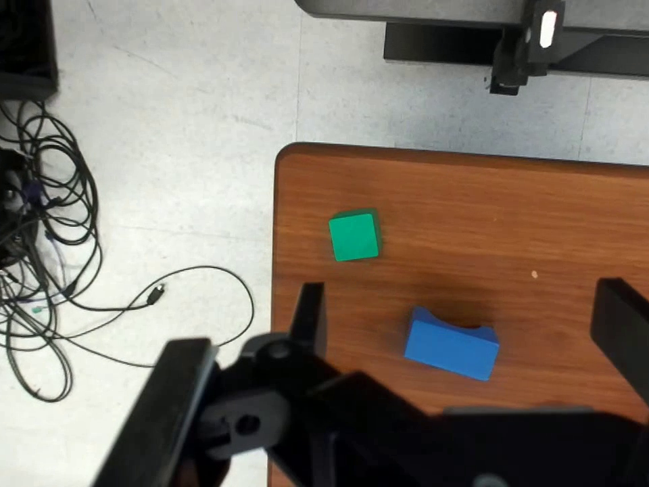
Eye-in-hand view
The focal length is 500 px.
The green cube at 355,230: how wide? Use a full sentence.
For the green cube at 355,230, the width is 3.1 centimeters.
